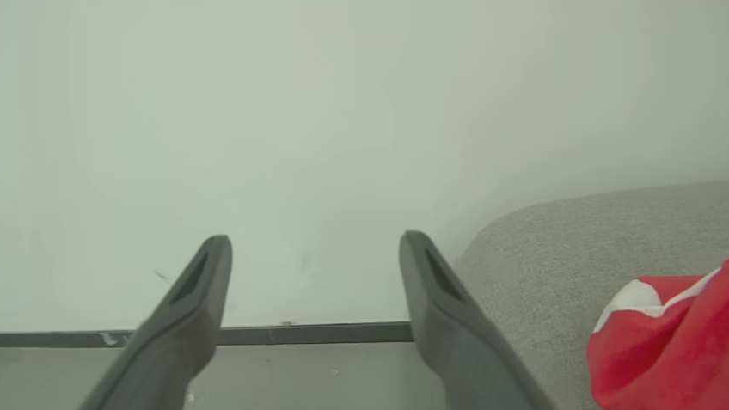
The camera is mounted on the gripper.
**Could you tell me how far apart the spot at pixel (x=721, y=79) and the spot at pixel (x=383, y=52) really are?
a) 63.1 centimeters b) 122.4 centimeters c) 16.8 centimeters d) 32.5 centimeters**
d

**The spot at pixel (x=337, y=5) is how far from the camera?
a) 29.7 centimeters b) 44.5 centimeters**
b

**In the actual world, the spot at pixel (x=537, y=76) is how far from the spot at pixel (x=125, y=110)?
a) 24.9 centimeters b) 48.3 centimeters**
b

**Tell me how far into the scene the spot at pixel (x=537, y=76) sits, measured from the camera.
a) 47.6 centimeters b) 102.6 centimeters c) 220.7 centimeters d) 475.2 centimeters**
a

